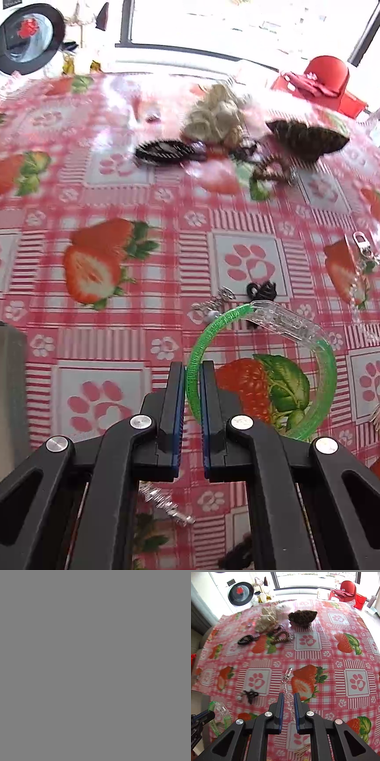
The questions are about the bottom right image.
direct distance the surface at (x=299, y=669)–the surface at (x=224, y=652) - 30 cm
3D distance between the surface at (x=291, y=622) and the surface at (x=246, y=600) - 167 cm
larger camera distance the surface at (x=339, y=608) or the surface at (x=353, y=705) - The surface at (x=339, y=608)
